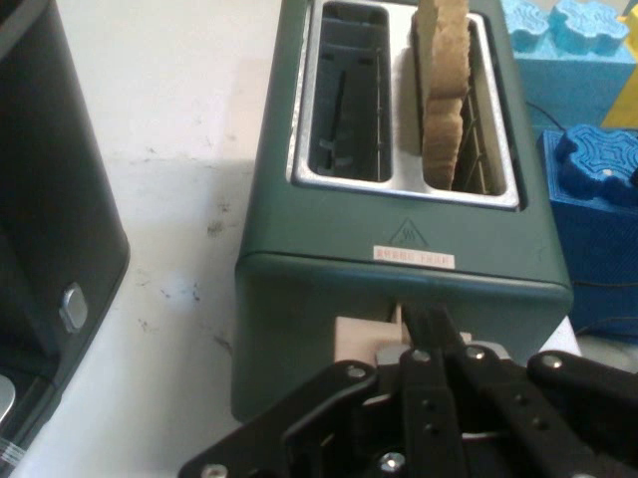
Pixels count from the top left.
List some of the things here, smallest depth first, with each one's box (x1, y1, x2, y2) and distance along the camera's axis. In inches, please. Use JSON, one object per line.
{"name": "green toaster", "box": [232, 0, 572, 419], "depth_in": 9.0}
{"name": "bread slice", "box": [415, 0, 470, 189], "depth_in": 9.2}
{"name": "blue plastic block", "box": [538, 125, 638, 339], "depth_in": 31.9}
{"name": "blue plastic block", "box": [501, 0, 636, 129], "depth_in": 40.6}

